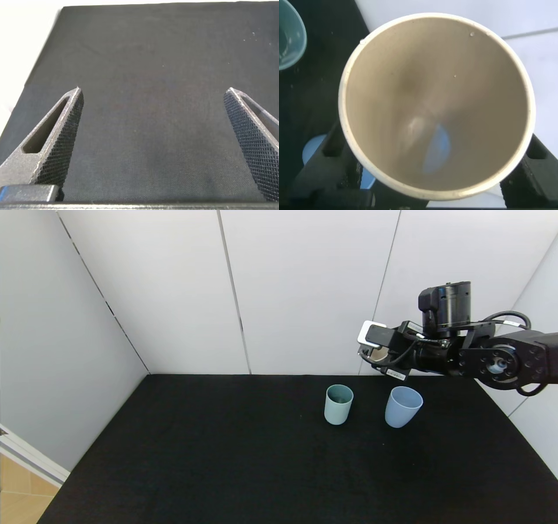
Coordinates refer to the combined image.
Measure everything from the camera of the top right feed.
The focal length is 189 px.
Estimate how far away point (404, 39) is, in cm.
9.3
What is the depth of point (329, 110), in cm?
30.5
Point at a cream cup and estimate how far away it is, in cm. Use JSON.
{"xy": [438, 99], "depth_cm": 13.1}
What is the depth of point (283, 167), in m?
0.259
